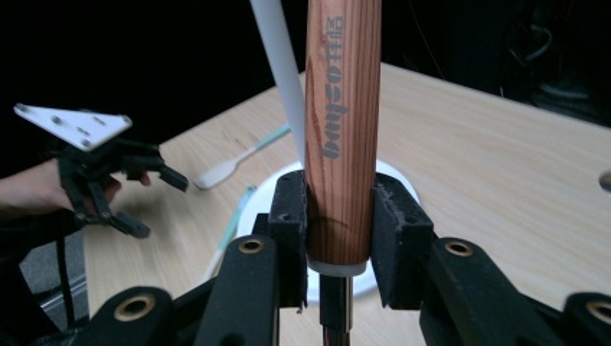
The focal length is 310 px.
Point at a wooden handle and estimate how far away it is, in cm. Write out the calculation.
Pixel: (342, 59)
Edge pixels: (305, 137), (376, 138)
Size in pixels = √((376 − 305)² + (138 − 137)²) = 71 px
Actual size ≈ 2.0 cm
Distance = focal length × actual size / size in pixels = 310 × 2.0 / 71 = 8.7 cm
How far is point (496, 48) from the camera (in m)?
1.213
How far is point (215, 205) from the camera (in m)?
0.422
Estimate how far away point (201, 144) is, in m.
0.546
